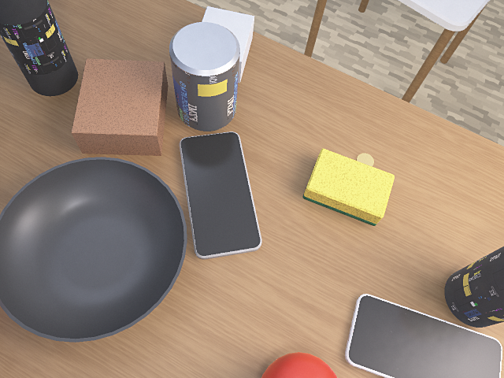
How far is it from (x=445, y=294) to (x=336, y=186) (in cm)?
16.1

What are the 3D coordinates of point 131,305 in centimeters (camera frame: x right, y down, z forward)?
(-11.7, 11.4, 43.0)

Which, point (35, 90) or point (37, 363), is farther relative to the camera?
point (35, 90)

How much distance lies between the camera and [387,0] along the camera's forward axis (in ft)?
5.89

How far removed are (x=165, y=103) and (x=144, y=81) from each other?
45mm

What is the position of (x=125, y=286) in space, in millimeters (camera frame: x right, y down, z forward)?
(-129, 99, 448)

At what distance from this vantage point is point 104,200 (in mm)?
483

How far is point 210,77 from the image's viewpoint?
17.61 inches

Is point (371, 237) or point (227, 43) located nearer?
point (227, 43)

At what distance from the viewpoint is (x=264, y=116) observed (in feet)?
1.82

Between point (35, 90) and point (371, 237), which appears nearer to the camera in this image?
point (371, 237)

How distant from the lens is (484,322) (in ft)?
1.42

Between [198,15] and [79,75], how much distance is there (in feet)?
0.61

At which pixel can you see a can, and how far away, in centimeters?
(205, 75), 44.4 centimeters

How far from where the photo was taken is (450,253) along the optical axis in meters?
0.49

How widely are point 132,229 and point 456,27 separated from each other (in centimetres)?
102.6

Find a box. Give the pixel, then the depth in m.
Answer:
(121, 108), 0.492 m

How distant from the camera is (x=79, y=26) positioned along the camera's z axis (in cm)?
59.9

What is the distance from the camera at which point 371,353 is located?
0.43 metres
